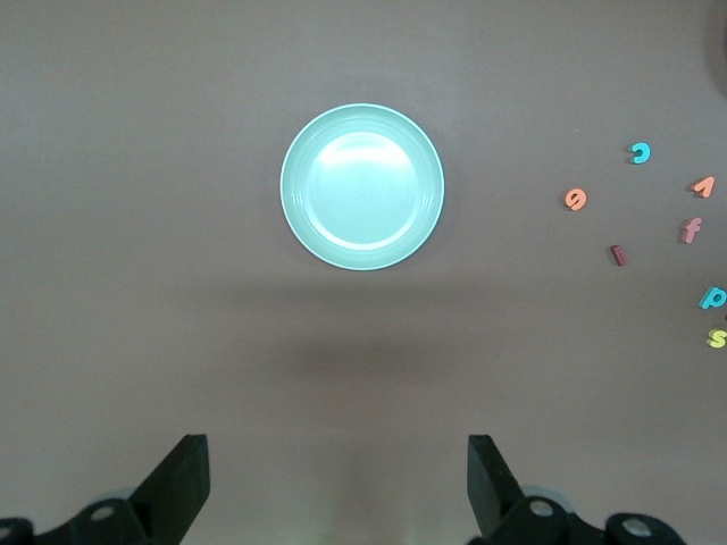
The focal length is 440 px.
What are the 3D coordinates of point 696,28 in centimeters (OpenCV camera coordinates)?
(39.1, -29.5, 52.0)

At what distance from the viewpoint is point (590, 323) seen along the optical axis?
1.931 feet

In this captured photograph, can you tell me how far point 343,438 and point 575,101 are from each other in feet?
1.750

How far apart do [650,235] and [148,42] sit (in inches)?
26.27

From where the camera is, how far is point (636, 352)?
0.598 metres

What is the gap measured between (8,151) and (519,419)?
0.748 meters

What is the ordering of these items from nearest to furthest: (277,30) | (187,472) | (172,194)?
(187,472) < (277,30) < (172,194)

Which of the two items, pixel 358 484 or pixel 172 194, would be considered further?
pixel 358 484

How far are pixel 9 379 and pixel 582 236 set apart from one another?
2.586 ft

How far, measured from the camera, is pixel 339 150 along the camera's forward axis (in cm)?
53.5

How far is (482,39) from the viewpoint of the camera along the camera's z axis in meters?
0.519

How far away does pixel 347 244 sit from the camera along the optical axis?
21.88 inches

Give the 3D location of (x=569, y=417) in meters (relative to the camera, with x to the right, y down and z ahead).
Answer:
(0.285, 0.197, 0.615)

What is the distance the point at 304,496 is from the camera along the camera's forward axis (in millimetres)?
634

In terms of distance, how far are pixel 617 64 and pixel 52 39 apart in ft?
2.203

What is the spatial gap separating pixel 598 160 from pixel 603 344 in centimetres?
24.5

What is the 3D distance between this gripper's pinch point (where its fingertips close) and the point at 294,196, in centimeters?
41.1

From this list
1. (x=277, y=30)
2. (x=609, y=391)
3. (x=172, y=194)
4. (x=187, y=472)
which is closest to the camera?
(x=187, y=472)

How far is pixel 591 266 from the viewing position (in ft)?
1.883

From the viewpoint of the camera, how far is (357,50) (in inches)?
20.48

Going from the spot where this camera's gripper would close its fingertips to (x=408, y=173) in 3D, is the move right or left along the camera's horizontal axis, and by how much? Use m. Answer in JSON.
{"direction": "right", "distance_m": 0.061}

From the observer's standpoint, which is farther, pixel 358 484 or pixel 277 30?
pixel 358 484

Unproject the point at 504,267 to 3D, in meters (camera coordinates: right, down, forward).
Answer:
(0.179, -0.013, 0.573)

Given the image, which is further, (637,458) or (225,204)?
(637,458)

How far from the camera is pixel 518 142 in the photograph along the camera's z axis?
1.781ft

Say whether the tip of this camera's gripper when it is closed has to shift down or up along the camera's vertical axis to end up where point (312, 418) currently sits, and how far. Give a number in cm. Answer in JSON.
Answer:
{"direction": "down", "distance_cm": 13.3}

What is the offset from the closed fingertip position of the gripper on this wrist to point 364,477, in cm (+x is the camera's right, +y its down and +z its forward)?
(0.6, 22.5, 46.4)
